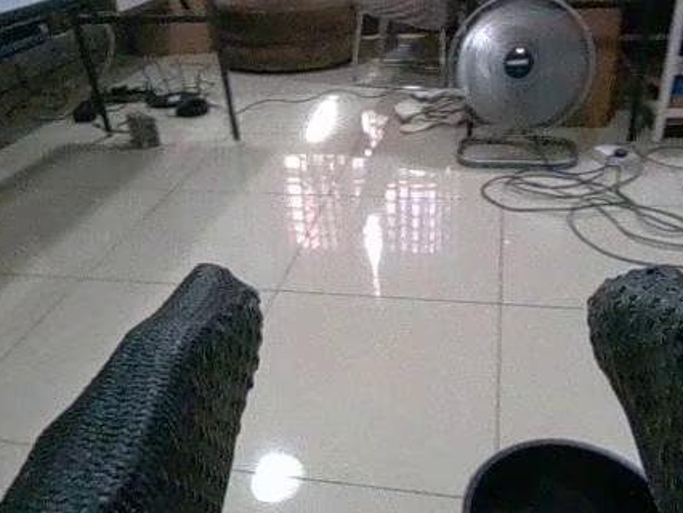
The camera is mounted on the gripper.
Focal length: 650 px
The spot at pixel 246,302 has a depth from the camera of 4 inches.
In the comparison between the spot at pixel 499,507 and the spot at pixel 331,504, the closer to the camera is the spot at pixel 499,507.
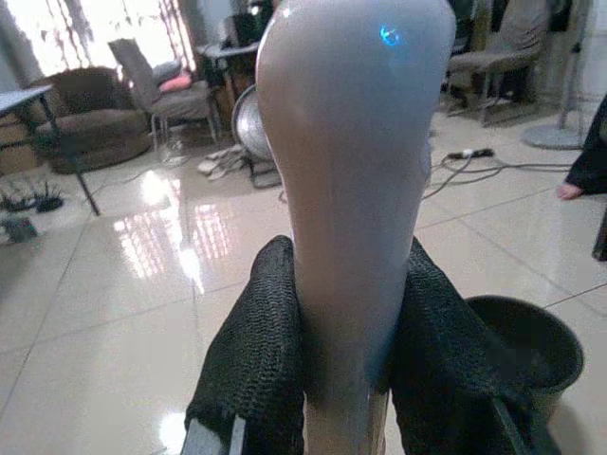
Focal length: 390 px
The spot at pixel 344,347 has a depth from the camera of 3 inches.
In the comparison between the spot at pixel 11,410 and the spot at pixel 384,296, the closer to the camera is the spot at pixel 384,296.
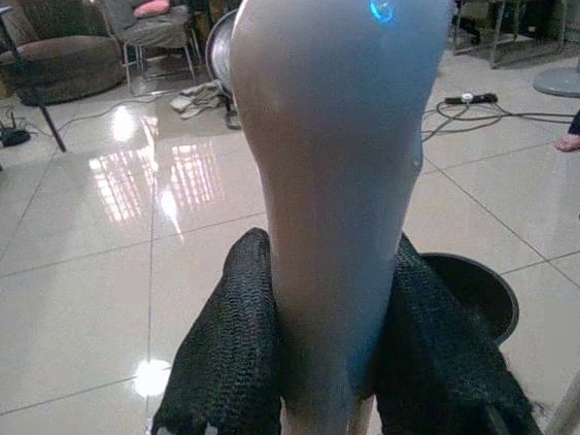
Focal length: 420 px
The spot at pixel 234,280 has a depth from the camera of 3 inches.
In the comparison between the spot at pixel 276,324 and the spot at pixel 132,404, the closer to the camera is the spot at pixel 276,324.
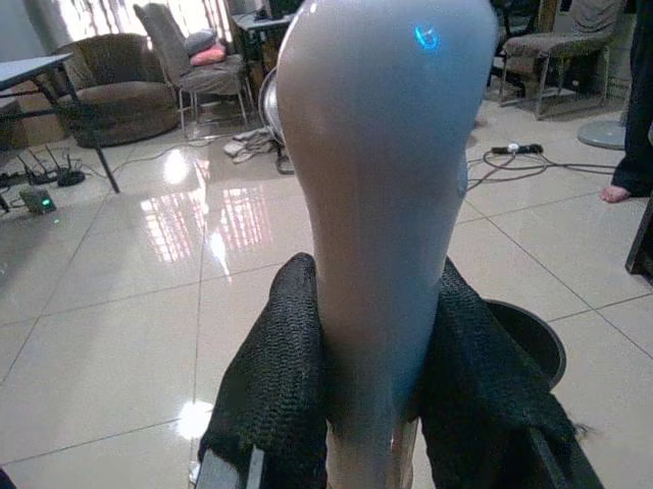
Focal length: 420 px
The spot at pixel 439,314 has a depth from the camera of 3 inches.
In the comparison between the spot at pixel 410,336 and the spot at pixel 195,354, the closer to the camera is the spot at pixel 410,336.
